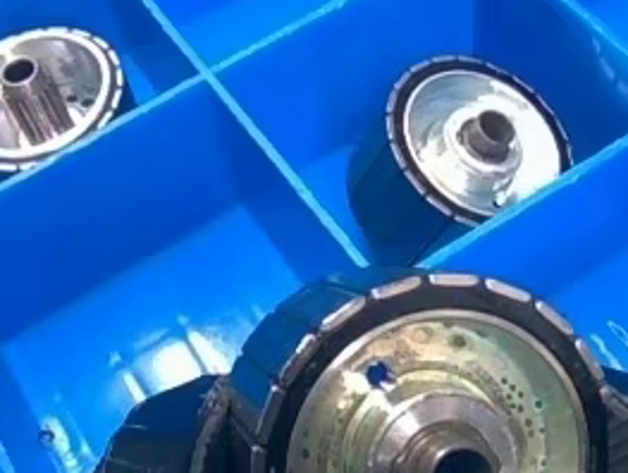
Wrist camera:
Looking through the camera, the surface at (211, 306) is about 177 mm away.
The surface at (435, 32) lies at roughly 187 mm from the camera.
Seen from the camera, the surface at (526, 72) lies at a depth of 186 mm.
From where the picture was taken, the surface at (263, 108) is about 175 mm away.
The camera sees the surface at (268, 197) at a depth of 168 mm.
